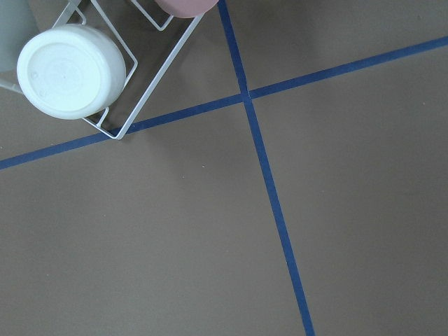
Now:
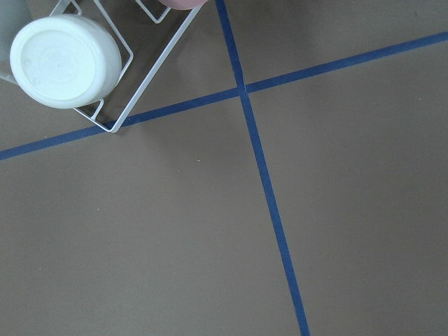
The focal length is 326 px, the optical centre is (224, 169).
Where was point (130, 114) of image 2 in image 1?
[135, 121]
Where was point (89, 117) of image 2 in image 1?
[95, 125]
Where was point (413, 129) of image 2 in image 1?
[418, 133]
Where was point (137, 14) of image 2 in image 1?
[141, 21]
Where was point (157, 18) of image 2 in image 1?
[160, 26]
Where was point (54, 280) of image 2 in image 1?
[61, 285]
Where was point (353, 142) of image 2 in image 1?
[357, 147]
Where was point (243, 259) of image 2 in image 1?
[248, 264]
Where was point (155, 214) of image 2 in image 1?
[160, 220]
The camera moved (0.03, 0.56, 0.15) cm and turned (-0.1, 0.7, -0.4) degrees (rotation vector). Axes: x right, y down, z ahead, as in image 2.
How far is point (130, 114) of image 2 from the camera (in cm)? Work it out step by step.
In image 1: (135, 121)
Lens distortion: small
Without the rotation = (135, 121) rotated by (0.1, -0.7, 0.4) degrees = (131, 120)
Disparity in y = 120 - 114 = 6 px, too small to triangulate
Estimated depth ≈ 37.0 cm
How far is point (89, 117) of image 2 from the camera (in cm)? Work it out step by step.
In image 1: (95, 125)
Lens distortion: small
Without the rotation = (95, 125) rotated by (0.1, -0.7, 0.4) degrees = (91, 123)
Disparity in y = 123 - 117 = 6 px, too small to triangulate
Estimated depth ≈ 36.1 cm
